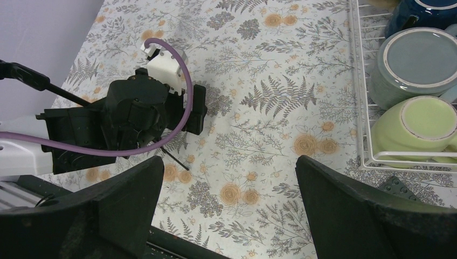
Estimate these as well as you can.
Q1. To slide the dark blue mug toward the centre of the photo, which side of it should I push, right or left?
A: right
B: left
A1. A

Q2. If a horizontal line swept down the image from its top edge, which would it touch first, the dark blue mug or the cup?
A: the cup
B: the dark blue mug
A2. B

Q3. Is nudging the dark blue mug to the left in the camera frame the way to close the gap between it and the gripper?
A: yes
B: no
A3. A

Q4. Which side of the image centre is crowded by the cup, right or left?
A: left
B: right
A4. B

